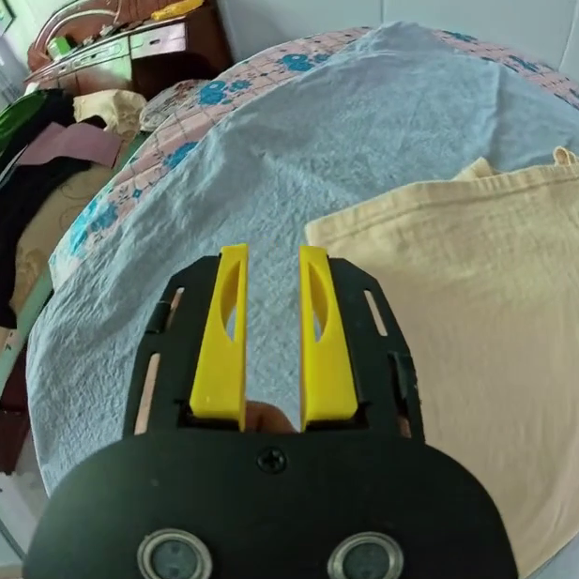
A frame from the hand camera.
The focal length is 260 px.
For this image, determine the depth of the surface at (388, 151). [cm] 24.8
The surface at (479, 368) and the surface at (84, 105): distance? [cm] 167.0
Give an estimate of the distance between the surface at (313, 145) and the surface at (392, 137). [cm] 9.4
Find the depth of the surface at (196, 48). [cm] 63.4
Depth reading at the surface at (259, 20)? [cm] 61.6
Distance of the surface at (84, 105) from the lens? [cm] 86.6
